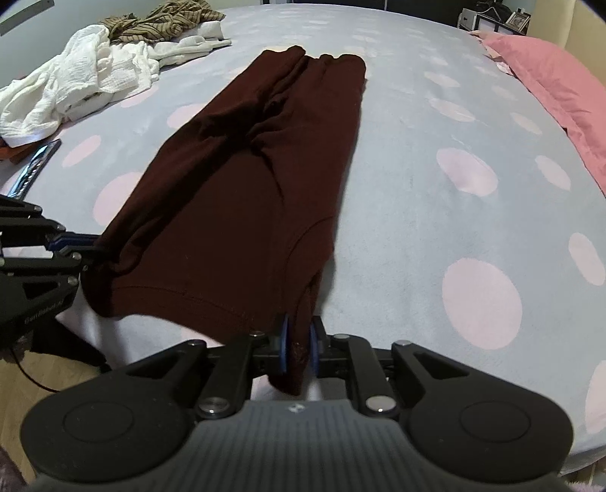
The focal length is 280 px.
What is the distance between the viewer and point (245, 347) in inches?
3.42

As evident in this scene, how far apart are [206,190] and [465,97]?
430 millimetres

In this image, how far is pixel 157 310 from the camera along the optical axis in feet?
0.554

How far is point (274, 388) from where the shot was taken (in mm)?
134

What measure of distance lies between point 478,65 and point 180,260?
0.821 m

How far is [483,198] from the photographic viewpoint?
0.226 metres

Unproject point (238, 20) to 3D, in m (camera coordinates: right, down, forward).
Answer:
(-0.228, -0.884, 0.774)

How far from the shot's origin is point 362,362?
79 millimetres

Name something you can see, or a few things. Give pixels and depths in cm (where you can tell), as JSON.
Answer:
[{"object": "trousers", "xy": [246, 189], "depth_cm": 22.5}, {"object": "pink pillow", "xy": [561, 87]}]

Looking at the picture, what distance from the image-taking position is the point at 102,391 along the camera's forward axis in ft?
0.172

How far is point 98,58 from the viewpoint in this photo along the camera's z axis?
316mm

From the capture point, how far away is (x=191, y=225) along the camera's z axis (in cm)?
20.8

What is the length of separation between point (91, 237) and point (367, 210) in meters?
0.220

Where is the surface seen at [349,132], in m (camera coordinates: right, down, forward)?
(0.049, -0.119, 0.253)

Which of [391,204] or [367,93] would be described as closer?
[391,204]

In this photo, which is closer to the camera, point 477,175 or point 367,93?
point 477,175

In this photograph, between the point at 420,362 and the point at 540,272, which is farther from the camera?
the point at 540,272

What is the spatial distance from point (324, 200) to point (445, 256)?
100 mm
